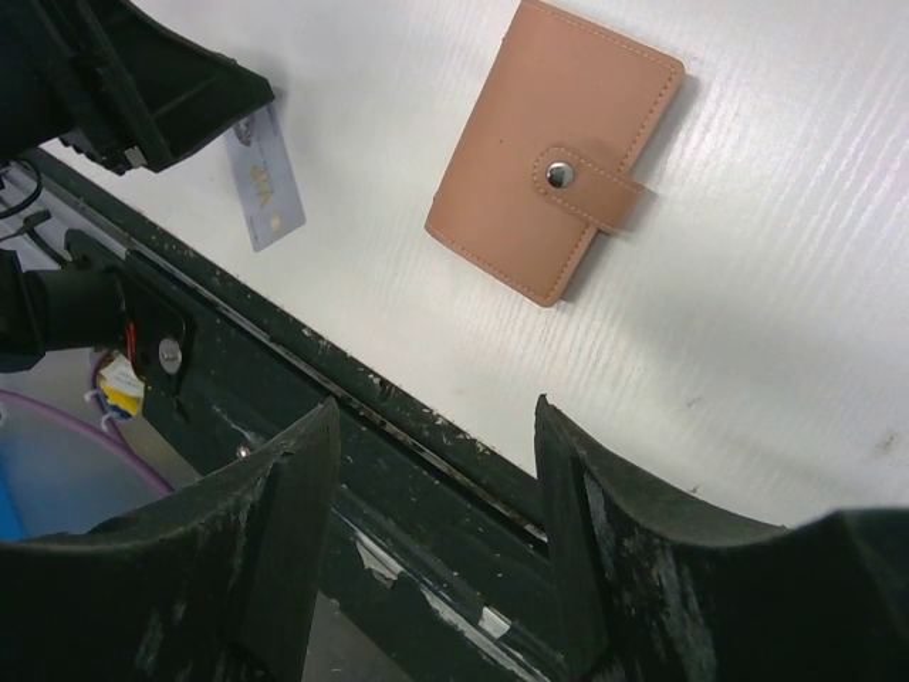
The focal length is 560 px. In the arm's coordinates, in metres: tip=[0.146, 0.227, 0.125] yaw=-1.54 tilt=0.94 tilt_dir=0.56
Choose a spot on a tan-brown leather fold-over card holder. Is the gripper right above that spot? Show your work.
Tan-brown leather fold-over card holder: at (575, 95)
Going straight down, the gripper lands at: (592, 366)
Gap right in the image: about 0.000 m
Gap up in the image: about 0.107 m
Image right, in the arm's axes = (cos(yaw), sin(yaw)) = (cos(-1.54), sin(-1.54)) = (0.031, -1.000)
Image up, in the arm's axes = (-sin(yaw), cos(yaw)) = (1.000, 0.031)
Move = gap right * image right + gap up * image up = 0.000 * (0.031, -1.000) + 0.107 * (1.000, 0.031) = (0.107, 0.003) m
New position = tip + move = (0.146, 0.227) + (0.107, 0.003) = (0.253, 0.230) m
Length of the move = sqrt(0.107^2 + 0.003^2) = 0.107 m
Lined up (within 0.02 m)? 0.107 >= 0.02, so no
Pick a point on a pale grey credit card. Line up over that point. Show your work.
Pale grey credit card: at (263, 174)
Going straight down, the gripper lands at: (592, 366)
Gap right in the image: about -0.214 m
Gap up in the image: about 0.107 m
Image right, in the arm's axes = (cos(yaw), sin(yaw)) = (cos(-1.54), sin(-1.54)) = (0.031, -1.000)
Image up, in the arm's axes = (-sin(yaw), cos(yaw)) = (1.000, 0.031)
Move = gap right * image right + gap up * image up = -0.214 * (0.031, -1.000) + 0.107 * (1.000, 0.031) = (0.100, 0.217) m
New position = tip + move = (0.146, 0.227) + (0.100, 0.217) = (0.246, 0.444) m
Length of the move = sqrt(0.100^2 + 0.217^2) = 0.239 m
Already lined up (within 0.02 m)? 0.239 >= 0.02, so no
